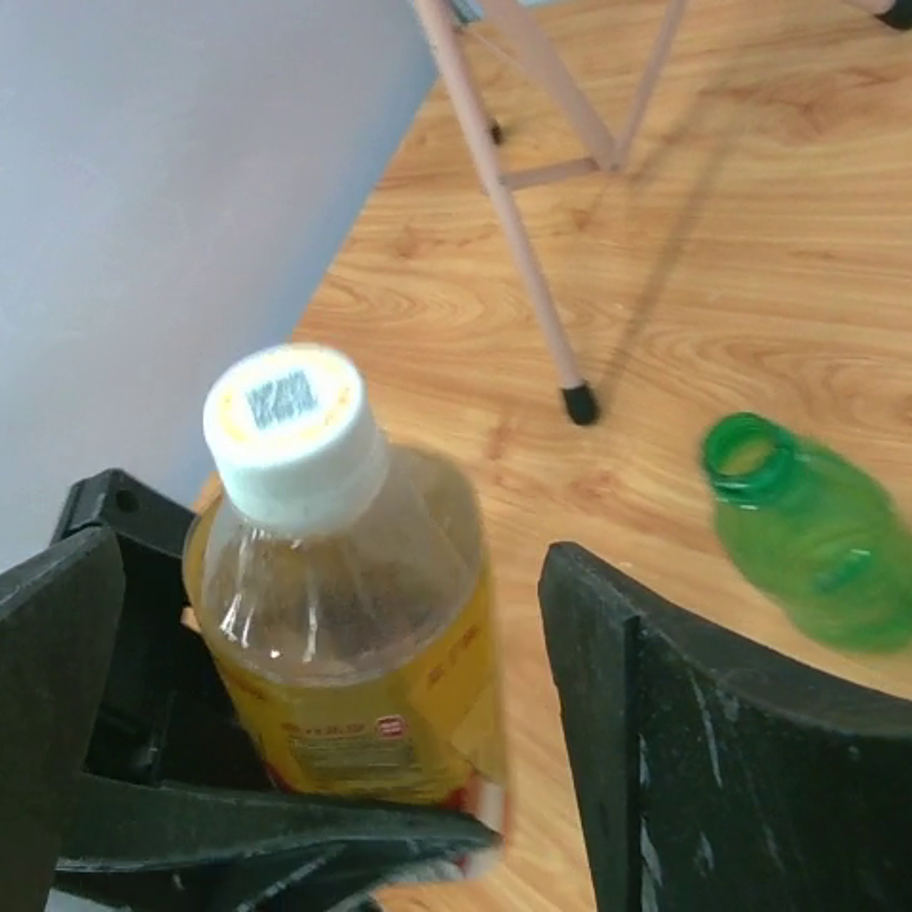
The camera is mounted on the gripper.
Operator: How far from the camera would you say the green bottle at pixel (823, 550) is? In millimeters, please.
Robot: 279
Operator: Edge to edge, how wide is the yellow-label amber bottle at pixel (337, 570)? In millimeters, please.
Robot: 61
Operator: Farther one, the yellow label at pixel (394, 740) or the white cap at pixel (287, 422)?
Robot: yellow label
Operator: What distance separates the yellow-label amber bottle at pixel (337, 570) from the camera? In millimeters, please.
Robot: 154
